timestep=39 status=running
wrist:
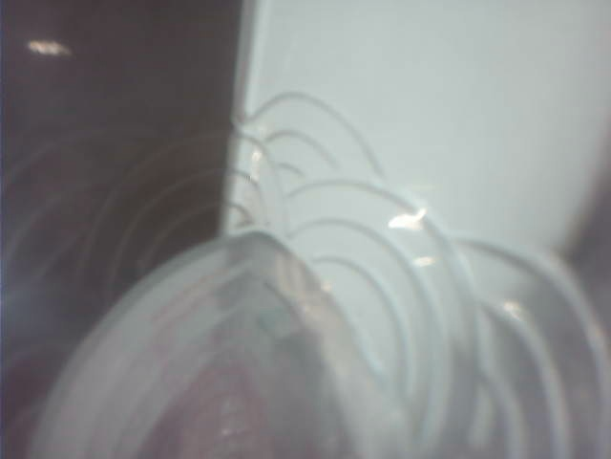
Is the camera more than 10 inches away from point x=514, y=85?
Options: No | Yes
No
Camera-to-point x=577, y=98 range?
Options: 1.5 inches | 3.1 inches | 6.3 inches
6.3 inches
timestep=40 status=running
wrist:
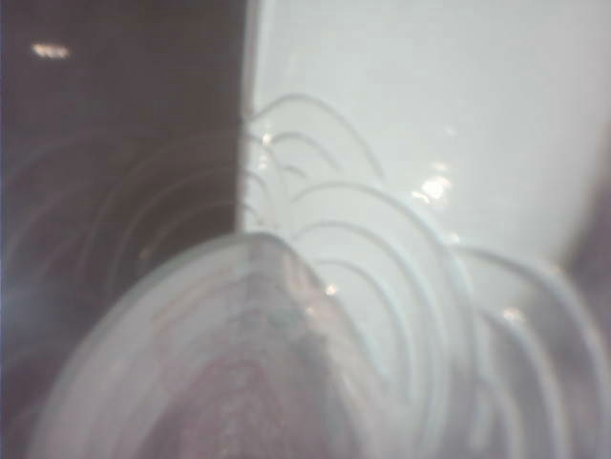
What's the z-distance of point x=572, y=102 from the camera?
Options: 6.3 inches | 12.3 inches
6.3 inches
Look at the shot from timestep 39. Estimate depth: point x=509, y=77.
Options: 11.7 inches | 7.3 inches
7.3 inches
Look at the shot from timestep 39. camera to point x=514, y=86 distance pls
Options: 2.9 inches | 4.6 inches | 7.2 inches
7.2 inches
